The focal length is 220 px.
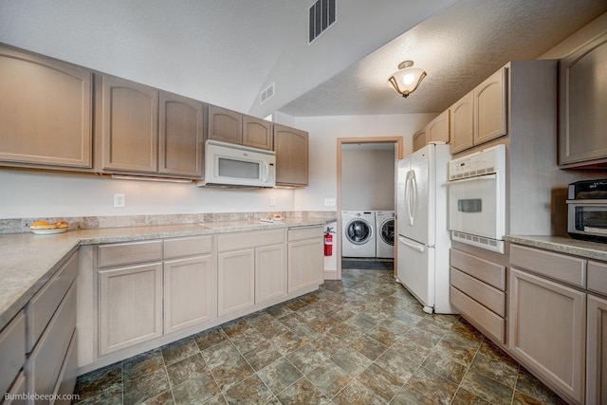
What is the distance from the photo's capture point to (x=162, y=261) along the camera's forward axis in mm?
1630

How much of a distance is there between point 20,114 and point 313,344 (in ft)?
8.43

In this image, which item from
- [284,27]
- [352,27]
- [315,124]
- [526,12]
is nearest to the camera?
[526,12]

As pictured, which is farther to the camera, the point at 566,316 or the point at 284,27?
the point at 284,27

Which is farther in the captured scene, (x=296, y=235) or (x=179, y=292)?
(x=296, y=235)

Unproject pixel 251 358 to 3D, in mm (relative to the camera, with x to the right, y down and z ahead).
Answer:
(-375, 1128, 1579)

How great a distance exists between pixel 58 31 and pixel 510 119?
3.68 metres

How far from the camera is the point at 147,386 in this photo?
1337 millimetres

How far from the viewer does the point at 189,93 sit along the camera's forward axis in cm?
292

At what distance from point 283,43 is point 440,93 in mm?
2084

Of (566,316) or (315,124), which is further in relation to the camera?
(315,124)

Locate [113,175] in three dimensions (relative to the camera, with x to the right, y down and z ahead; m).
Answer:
(-1.60, -0.22, 1.83)

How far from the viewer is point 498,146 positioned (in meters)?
1.61

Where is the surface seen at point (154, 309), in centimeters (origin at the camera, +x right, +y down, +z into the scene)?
(-110, 79, 160)

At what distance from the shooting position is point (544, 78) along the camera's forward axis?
1543 millimetres

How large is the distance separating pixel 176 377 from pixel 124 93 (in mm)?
2092

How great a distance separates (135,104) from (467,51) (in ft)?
9.18

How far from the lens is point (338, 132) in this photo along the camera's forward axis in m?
3.25

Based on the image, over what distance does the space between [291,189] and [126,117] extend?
2.02 metres

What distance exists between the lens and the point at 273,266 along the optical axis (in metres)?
2.28

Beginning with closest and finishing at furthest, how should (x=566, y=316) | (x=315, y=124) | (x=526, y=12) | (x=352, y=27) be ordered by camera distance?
1. (x=566, y=316)
2. (x=526, y=12)
3. (x=352, y=27)
4. (x=315, y=124)

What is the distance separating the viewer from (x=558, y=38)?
67.1 inches

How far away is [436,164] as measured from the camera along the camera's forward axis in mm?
2193
